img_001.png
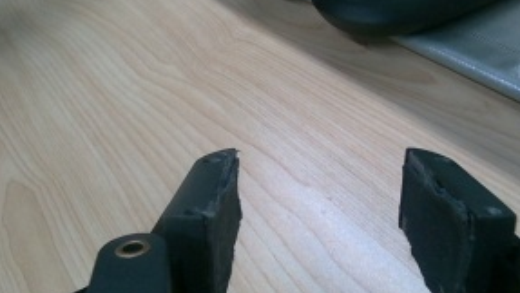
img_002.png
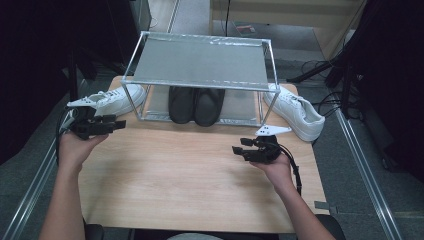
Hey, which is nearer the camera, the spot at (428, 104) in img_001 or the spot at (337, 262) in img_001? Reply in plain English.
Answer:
That's the spot at (337, 262) in img_001.
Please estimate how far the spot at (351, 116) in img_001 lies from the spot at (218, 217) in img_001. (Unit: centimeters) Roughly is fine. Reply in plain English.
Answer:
I get 16 centimeters.
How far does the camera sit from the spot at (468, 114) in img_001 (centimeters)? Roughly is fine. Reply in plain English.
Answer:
The depth is 19 centimeters.
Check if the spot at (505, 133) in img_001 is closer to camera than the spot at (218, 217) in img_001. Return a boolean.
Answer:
false
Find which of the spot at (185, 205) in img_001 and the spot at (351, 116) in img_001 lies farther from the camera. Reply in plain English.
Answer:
The spot at (351, 116) in img_001 lies farther out.
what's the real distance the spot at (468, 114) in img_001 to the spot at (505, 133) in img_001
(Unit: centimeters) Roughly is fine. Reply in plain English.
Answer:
Best guess: 2 centimeters.
